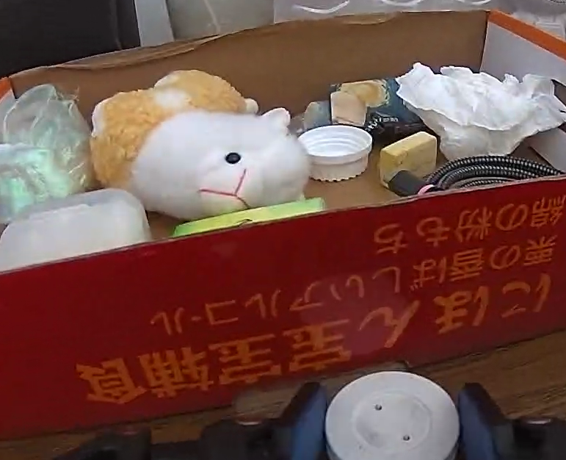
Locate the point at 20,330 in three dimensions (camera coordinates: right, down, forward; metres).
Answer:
(-0.075, 0.026, 0.141)

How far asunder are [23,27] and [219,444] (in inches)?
12.35

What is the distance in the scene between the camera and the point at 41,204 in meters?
0.233

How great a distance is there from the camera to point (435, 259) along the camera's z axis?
0.486 ft

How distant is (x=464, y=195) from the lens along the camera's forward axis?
137 mm

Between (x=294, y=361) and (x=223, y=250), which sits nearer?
(x=223, y=250)

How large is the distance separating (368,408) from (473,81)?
20.7cm

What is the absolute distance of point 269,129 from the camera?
0.802 feet

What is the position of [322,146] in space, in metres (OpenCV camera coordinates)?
(0.020, -0.044, 0.289)

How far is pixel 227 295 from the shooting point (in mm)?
144

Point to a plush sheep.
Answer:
(197, 152)

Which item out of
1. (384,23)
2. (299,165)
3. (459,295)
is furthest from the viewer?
(384,23)

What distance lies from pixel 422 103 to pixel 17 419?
0.242 m

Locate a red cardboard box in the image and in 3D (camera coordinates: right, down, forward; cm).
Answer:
(249, 327), at (-1.0, 2.7, 15.2)

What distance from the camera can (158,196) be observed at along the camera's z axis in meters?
0.243

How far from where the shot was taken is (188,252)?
0.442 feet

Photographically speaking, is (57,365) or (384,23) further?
(384,23)

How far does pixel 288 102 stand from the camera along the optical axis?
1.124ft

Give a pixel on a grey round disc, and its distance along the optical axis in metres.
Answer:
[392,422], 0.144 metres

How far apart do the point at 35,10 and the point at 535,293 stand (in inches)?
12.63
